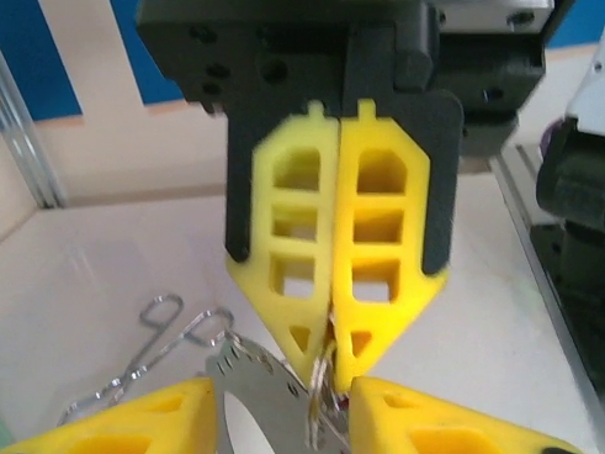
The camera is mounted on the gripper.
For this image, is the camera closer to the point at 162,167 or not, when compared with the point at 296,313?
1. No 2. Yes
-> 1
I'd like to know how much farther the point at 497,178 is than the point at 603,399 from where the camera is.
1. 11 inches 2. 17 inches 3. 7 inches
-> 1
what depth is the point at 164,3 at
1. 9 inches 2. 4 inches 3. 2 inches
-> 2
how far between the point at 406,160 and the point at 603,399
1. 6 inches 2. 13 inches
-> 2
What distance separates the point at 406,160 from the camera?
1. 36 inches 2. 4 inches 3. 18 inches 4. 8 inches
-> 2
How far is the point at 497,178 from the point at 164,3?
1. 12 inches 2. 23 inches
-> 2
